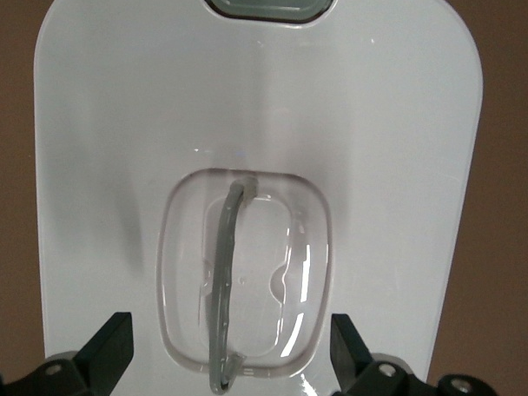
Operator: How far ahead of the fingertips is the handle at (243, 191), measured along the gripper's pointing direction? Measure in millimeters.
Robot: about 23 mm
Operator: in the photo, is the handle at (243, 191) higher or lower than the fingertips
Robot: higher
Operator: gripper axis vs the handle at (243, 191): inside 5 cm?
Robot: no
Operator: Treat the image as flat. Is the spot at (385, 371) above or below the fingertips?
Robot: below
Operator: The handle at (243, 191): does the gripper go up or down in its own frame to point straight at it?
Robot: up
